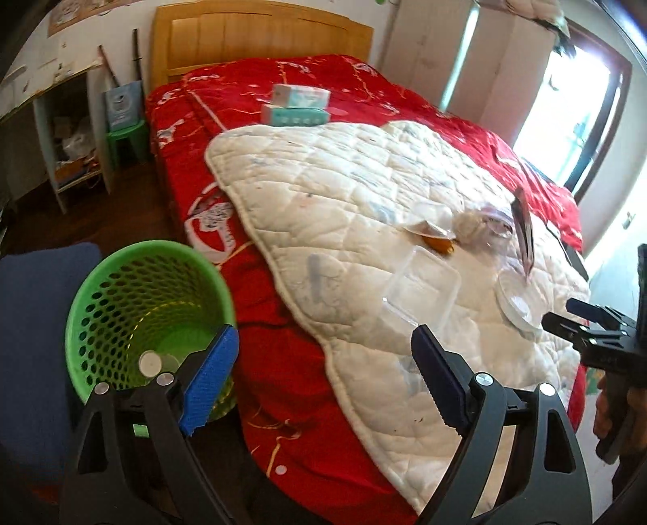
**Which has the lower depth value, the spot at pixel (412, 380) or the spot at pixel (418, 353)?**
It looks like the spot at pixel (418, 353) is nearer.

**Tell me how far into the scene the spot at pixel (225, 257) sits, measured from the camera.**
Approximately 0.322 m.

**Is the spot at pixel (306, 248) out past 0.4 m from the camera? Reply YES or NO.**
NO.

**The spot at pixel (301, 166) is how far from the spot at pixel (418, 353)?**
approx 0.320 m

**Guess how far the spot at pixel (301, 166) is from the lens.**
I'd say 0.353 m.

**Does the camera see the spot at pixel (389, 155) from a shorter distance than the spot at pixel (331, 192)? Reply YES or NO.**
NO.

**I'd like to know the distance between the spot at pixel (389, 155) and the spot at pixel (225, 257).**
~0.399 m

